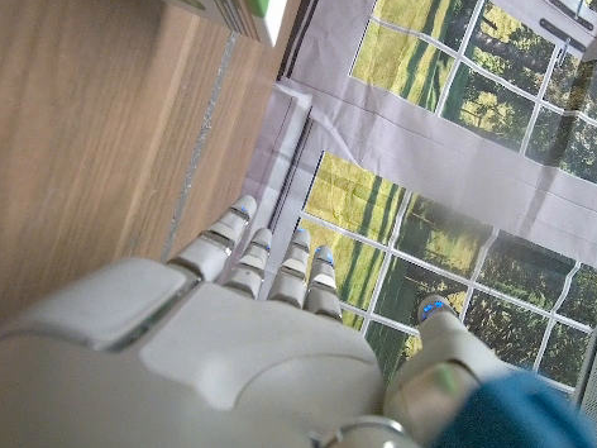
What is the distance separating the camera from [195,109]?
283mm

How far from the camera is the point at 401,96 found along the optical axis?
55.8 cm

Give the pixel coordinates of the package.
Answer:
[234,9]

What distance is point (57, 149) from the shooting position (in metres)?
0.155

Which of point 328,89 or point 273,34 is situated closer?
point 273,34

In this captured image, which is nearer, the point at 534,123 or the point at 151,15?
the point at 151,15

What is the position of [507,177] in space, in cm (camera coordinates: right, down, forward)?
(43.9, -8.9, 55.1)

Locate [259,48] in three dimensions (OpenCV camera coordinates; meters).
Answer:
(-0.051, -0.228, 0.416)

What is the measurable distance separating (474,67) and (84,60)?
0.653 meters

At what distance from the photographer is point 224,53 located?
0.306 meters

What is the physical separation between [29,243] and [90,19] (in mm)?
106

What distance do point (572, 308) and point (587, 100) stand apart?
1.345 ft

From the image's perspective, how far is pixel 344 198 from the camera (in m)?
0.565

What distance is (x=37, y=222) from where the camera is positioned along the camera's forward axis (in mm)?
157

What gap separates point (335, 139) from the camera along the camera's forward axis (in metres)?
0.566

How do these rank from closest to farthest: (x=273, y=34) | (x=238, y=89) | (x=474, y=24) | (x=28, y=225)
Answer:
(x=28, y=225) → (x=273, y=34) → (x=238, y=89) → (x=474, y=24)

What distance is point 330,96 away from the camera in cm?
56.9

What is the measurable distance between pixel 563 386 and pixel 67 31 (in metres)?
0.899
